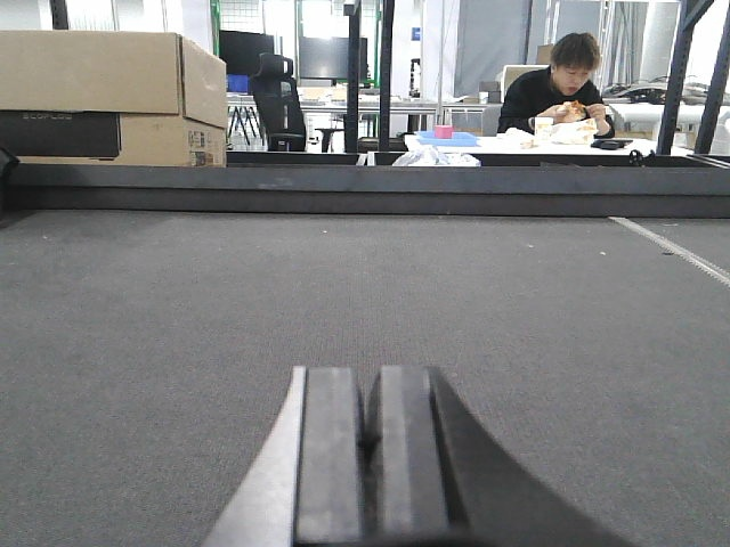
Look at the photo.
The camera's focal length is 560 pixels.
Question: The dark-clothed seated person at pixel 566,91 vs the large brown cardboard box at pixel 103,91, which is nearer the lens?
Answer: The large brown cardboard box.

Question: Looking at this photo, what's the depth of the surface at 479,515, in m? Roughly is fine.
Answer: 0.07 meters.

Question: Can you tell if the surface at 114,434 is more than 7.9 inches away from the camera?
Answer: Yes.

